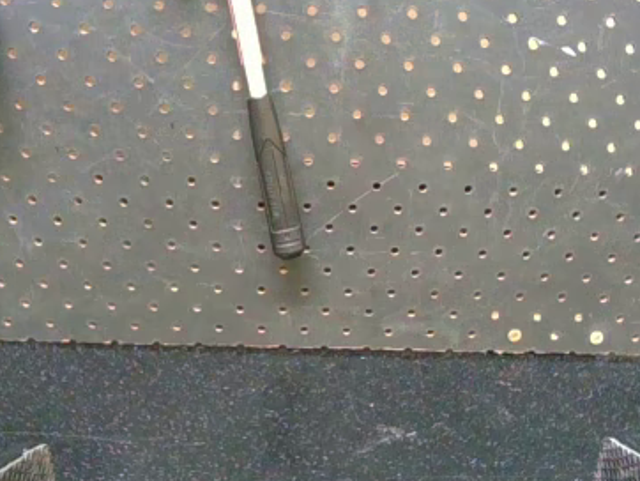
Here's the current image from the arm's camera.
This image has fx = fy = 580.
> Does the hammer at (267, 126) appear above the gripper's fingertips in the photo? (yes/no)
Yes
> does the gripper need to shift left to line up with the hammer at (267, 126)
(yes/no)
Yes
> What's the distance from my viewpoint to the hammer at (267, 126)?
30.8 centimeters
